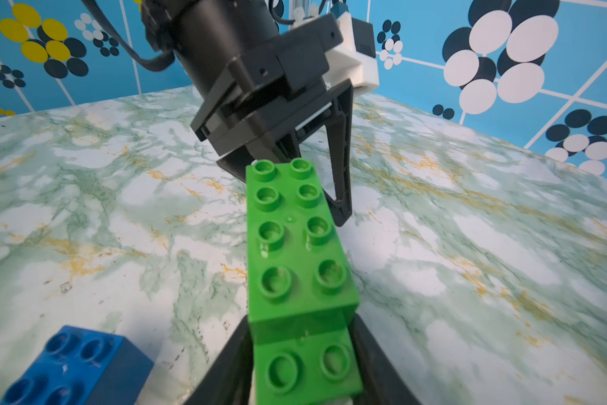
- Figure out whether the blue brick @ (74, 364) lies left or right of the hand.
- Left
